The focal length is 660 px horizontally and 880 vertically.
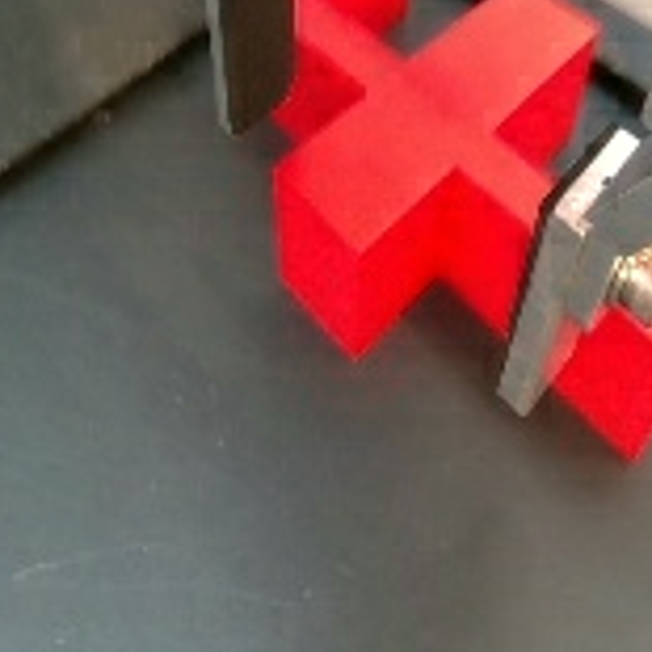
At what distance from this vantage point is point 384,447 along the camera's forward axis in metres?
0.159

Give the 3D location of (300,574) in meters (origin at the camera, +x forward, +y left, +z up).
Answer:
(0.144, 0.005, -0.041)

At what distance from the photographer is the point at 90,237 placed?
0.191 meters

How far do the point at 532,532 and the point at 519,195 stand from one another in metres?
0.060

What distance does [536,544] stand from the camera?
0.483 feet

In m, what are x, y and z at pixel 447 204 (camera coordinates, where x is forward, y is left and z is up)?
(0.169, -0.031, 0.023)

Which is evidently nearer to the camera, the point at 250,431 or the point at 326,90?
the point at 250,431

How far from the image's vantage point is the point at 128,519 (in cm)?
15.0

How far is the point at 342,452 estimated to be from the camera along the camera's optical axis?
0.158m

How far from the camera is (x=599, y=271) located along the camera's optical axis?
11.0 centimetres

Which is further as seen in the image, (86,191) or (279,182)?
(86,191)

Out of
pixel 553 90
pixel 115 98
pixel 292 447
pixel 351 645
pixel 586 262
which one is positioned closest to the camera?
pixel 586 262

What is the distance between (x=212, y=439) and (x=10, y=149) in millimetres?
95

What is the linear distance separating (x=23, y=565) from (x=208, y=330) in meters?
0.061

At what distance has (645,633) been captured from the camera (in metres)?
0.138

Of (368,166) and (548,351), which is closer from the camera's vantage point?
(548,351)

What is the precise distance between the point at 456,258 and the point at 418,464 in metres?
0.045

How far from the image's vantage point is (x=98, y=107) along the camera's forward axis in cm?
21.2

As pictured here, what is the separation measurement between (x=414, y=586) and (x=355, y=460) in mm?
27

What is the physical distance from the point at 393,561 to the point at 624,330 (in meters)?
0.064

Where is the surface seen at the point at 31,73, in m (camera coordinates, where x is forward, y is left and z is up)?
(0.197, 0.087, 0.056)

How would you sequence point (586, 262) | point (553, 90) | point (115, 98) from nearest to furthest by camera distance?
point (586, 262) < point (553, 90) < point (115, 98)

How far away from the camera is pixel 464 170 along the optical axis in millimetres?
162
